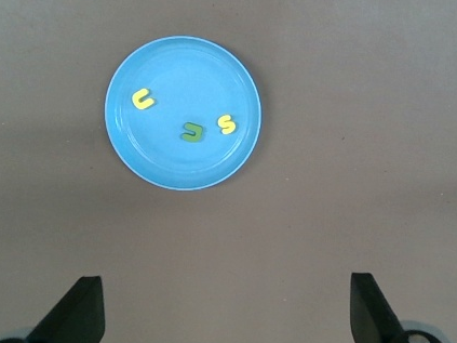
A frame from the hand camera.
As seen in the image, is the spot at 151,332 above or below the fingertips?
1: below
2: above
1
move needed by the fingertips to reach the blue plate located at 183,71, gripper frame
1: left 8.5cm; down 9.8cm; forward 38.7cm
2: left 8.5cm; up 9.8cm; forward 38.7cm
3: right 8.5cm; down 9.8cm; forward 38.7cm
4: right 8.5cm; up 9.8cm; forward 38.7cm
2
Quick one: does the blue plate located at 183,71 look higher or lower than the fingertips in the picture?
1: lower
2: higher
2
